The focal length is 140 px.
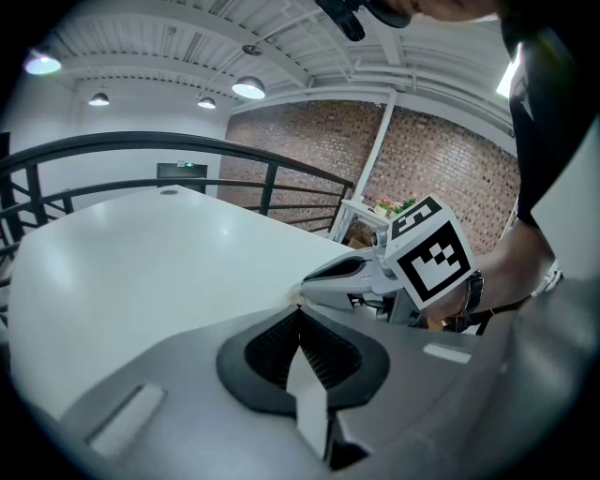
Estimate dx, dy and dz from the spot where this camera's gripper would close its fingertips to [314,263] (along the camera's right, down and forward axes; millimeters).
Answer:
(20, 2, 187)

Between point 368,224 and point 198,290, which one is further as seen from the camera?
point 368,224

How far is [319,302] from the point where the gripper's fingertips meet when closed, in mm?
82

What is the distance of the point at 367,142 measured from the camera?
72.84 inches

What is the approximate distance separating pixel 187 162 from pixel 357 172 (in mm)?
5604

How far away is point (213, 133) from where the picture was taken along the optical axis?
3.988 metres

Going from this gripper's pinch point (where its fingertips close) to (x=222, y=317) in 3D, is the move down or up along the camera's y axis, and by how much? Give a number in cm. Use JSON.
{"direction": "down", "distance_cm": 4.2}

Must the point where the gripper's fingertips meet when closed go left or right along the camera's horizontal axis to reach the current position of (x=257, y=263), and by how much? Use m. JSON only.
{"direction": "left", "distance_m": 0.087}

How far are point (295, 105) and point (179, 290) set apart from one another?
12.400 ft

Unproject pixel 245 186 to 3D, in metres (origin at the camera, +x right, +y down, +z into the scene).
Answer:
(-0.379, -0.348, 0.889)

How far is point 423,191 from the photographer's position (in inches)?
60.91

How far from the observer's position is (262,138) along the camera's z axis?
325.5 centimetres

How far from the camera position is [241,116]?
145.77 inches

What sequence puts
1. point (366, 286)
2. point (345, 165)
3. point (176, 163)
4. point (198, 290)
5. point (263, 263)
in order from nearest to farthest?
point (366, 286) < point (198, 290) < point (263, 263) < point (345, 165) < point (176, 163)

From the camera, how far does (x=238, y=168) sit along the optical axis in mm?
4180

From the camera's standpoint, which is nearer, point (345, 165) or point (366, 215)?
point (366, 215)

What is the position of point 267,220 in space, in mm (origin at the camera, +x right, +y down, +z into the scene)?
(-102, -51, 421)

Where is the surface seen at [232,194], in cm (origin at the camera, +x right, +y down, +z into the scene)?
(-249.2, -155.2, 468.8)

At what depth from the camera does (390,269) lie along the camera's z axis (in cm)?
12.3

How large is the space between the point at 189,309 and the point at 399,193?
2.352m

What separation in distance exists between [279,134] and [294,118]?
519mm

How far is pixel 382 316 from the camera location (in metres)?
0.141

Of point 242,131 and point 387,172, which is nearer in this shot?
point 387,172

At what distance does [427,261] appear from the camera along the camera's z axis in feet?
0.291

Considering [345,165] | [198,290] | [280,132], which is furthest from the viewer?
[280,132]

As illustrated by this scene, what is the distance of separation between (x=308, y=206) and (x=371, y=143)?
148.2cm

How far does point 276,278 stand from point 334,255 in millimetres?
177
